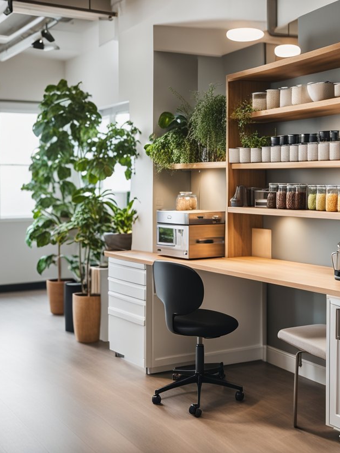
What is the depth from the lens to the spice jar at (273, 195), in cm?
446.1
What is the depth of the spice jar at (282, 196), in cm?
434.8
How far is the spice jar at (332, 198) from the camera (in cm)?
394.7
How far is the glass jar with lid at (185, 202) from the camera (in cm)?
513.7
